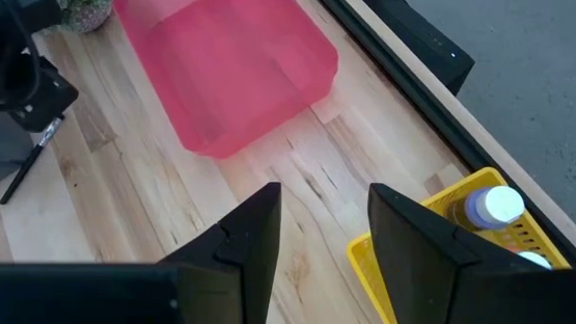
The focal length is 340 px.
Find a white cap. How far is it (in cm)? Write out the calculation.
Pixel: (499, 204)
Edges: (491, 188), (509, 224)
Apparent size = sqrt((509 - 491)^2 + (224 - 188)^2) = 40 px
Actual size: about 2.8 cm
Distance = focal length * actual size / apparent size = 340 * 2.8 / 40 = 23.8 cm
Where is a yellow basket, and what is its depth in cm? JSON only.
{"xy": [523, 236], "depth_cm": 30.4}
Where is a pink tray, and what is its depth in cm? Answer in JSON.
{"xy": [235, 50], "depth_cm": 45.2}
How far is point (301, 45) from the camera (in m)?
0.44
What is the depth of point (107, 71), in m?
0.47
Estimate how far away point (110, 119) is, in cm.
44.5
